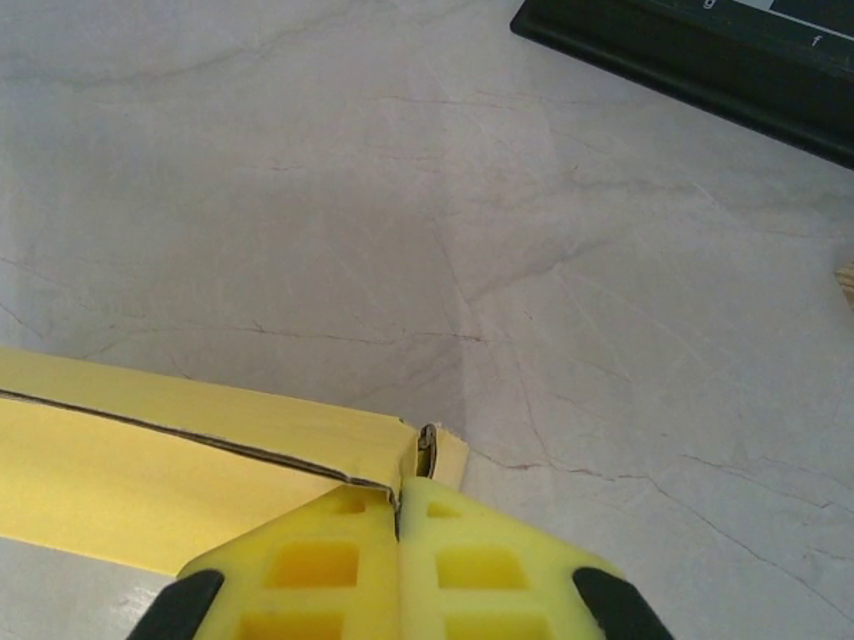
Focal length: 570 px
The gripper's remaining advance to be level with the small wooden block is 0.13 m.
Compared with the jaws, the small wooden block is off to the right.
